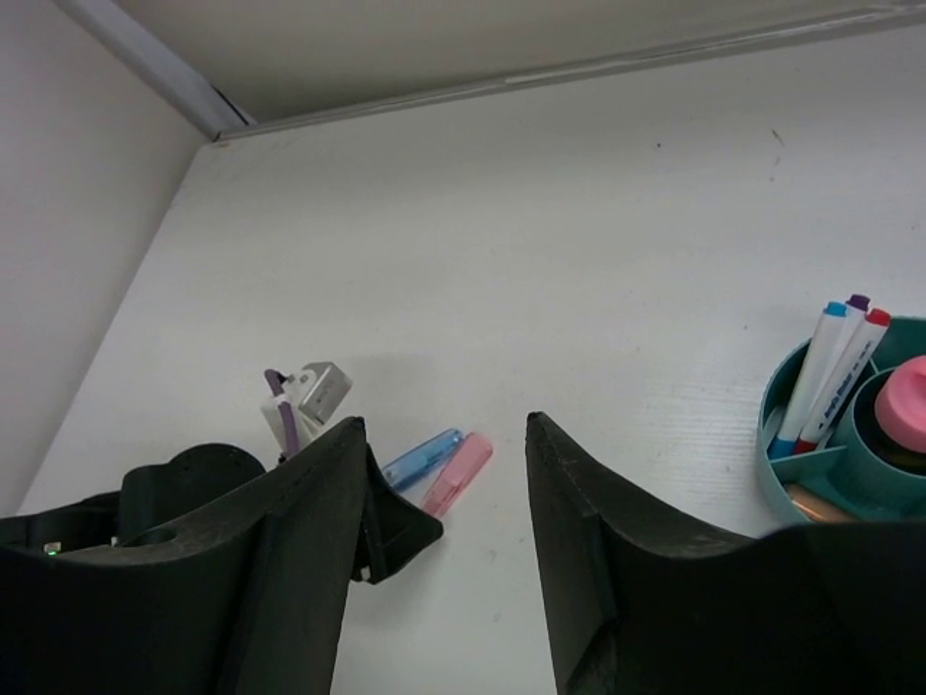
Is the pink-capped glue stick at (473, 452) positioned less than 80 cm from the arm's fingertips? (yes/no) Yes
